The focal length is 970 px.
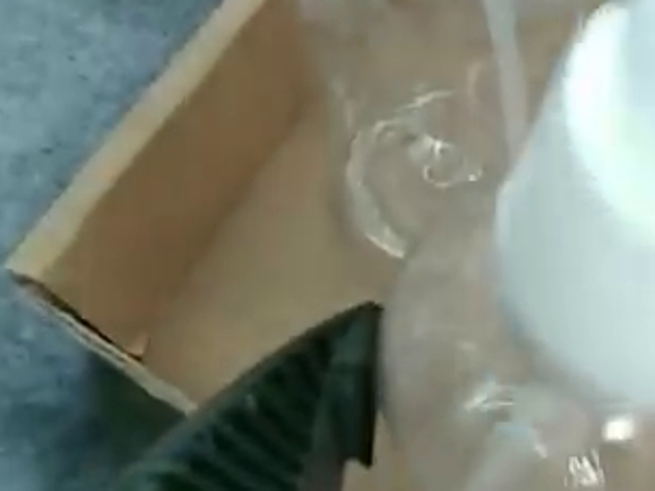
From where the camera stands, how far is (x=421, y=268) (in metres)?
0.11

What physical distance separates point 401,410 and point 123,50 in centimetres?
13.0

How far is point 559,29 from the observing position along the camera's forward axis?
4.57 inches

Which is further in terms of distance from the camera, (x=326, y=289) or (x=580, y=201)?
(x=326, y=289)

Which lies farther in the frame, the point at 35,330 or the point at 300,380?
the point at 35,330

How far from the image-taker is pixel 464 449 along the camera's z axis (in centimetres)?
9.8

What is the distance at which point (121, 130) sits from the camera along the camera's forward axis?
0.16 metres

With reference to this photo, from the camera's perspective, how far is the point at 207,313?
7.34 inches

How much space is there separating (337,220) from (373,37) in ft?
0.23

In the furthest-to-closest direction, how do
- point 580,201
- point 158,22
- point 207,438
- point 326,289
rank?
point 158,22 > point 326,289 > point 207,438 > point 580,201

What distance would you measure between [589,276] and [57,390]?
0.461 feet

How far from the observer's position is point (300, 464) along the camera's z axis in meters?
0.10

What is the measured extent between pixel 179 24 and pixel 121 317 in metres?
0.07

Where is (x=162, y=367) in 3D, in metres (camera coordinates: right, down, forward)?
(-0.029, 0.021, 0.184)

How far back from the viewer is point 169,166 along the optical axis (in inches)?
6.40

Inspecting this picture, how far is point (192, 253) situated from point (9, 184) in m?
0.04

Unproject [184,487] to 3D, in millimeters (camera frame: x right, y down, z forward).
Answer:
(-12, 21, 91)

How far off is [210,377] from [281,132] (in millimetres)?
48

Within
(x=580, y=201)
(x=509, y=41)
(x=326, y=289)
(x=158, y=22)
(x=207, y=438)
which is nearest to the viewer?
(x=580, y=201)

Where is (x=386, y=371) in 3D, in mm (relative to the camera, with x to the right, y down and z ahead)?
(6, 14, 107)

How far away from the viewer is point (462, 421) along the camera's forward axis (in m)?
0.10

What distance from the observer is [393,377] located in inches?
4.17
